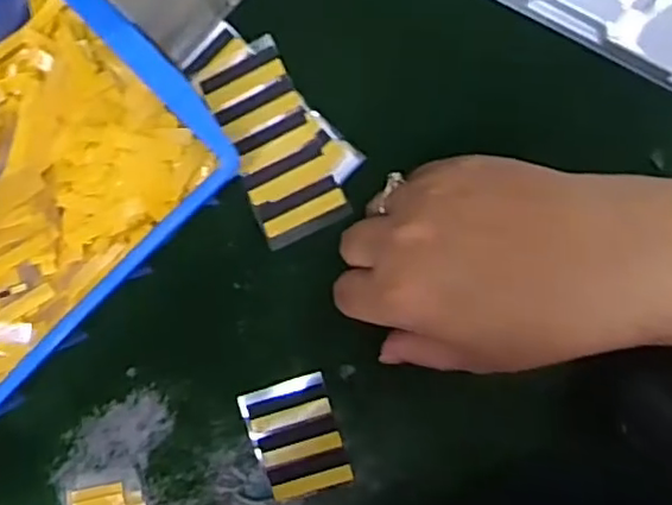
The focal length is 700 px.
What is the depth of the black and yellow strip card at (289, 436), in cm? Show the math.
Edges: (278, 382), (313, 493)
Physical size ≈ 5.7 cm
Size in pixels = √((313 - 278)² + (493 - 382)²) = 116 px
Distance = focal length · physical size / size in pixels = 700 · 5.7 / 116 = 34.4 cm
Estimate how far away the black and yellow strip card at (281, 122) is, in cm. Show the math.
Edges: (226, 21), (327, 226)
Physical size ≈ 10.8 cm
Size in pixels = √((327 - 226)² + (226 - 21)²) = 229 px
Distance = focal length · physical size / size in pixels = 700 · 10.8 / 229 = 33.0 cm
